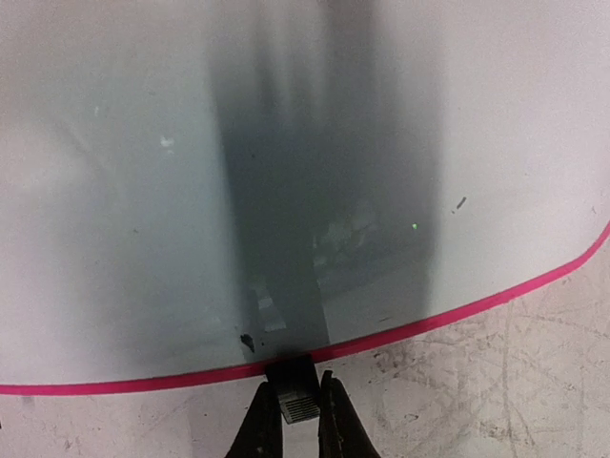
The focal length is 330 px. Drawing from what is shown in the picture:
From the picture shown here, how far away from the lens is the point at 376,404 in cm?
10.7

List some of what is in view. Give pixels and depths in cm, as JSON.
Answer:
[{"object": "small black clip", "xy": [294, 386], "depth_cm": 9.9}]

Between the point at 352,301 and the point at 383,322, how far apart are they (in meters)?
0.017

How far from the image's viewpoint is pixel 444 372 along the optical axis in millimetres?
106

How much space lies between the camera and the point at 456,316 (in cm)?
11.2

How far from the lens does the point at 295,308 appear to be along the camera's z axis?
0.106 meters

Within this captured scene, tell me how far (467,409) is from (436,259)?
0.061 m

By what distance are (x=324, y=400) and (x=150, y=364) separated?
2.82 inches

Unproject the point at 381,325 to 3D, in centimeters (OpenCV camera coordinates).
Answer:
(3.0, 3.4, 11.3)

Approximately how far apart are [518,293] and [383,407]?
0.070 meters

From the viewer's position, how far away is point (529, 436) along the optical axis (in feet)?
0.304

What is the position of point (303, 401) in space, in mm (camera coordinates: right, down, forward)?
(2, 55, 96)

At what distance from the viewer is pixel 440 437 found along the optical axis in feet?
0.326

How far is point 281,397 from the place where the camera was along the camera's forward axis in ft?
0.309

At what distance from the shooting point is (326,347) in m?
0.116
